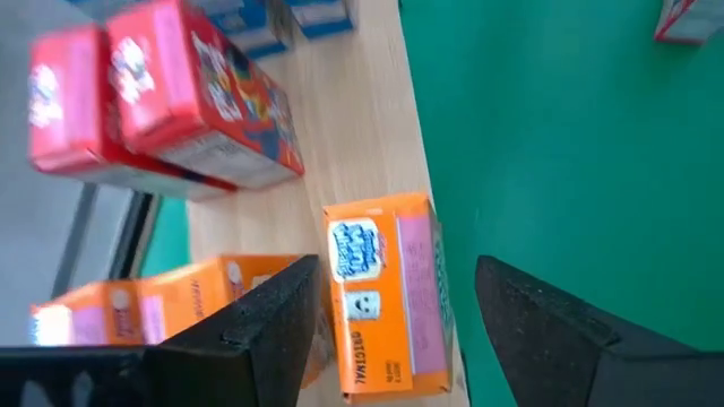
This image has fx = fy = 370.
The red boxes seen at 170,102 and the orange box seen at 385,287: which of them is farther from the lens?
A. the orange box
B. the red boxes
B
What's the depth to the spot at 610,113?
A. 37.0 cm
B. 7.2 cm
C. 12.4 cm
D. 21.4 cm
A
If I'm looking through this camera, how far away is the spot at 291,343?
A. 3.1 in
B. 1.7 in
A
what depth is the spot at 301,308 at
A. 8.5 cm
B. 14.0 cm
A
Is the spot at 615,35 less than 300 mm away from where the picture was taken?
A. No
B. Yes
A
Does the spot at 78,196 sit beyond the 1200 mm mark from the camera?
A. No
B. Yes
B
